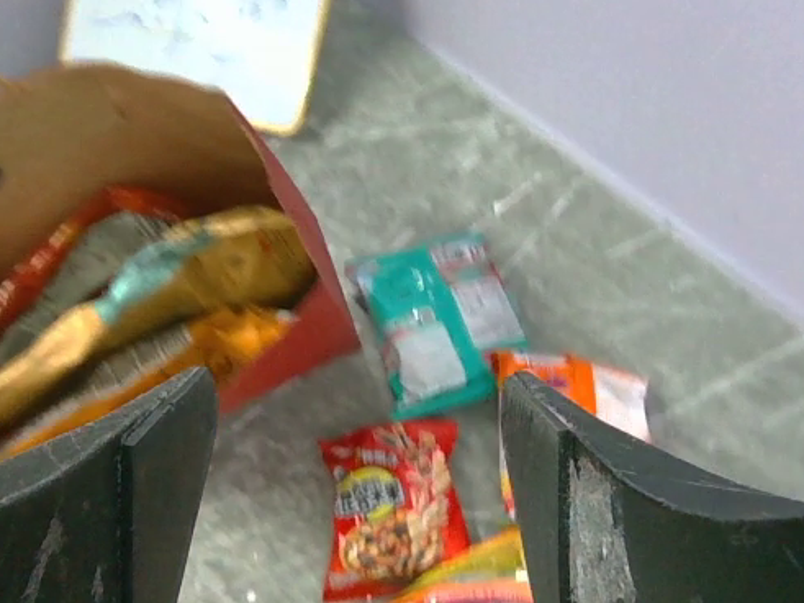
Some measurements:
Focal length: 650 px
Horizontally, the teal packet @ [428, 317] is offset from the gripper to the right.
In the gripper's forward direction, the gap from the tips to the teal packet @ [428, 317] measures 0.258m.
